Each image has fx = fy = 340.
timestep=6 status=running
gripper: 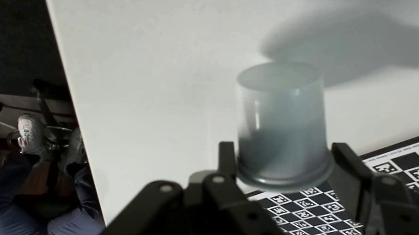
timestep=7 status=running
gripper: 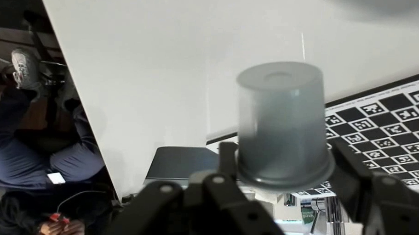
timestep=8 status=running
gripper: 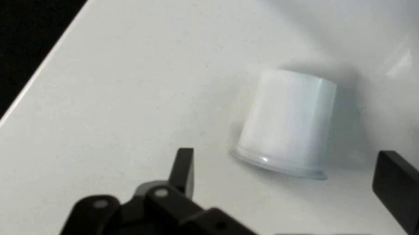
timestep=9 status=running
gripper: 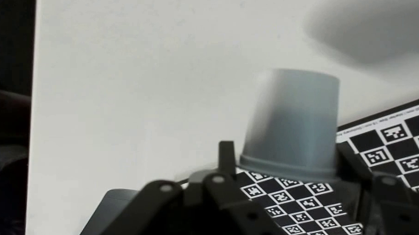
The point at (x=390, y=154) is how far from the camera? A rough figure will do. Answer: Estimated at 0.27 meters.
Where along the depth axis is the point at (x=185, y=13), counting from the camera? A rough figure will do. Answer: Roughly 0.17 meters.
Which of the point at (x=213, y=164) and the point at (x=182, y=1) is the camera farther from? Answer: The point at (x=213, y=164) is farther.
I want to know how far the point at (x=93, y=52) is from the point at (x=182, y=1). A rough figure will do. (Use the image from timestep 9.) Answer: Straight line: 0.06 meters.
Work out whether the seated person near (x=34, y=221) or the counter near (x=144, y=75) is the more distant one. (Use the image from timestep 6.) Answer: Probably the seated person.
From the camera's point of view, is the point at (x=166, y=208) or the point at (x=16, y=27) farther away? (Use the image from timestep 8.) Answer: It would be the point at (x=16, y=27).
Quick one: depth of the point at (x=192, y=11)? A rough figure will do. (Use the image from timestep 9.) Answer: I'd say 0.17 meters.
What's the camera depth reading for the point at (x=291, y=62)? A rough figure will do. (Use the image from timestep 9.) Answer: 0.20 meters or so.
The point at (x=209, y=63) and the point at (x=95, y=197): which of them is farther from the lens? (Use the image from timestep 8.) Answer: The point at (x=209, y=63) is further.
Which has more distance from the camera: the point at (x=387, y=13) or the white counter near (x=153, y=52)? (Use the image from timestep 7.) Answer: The white counter near (x=153, y=52), I'd say.
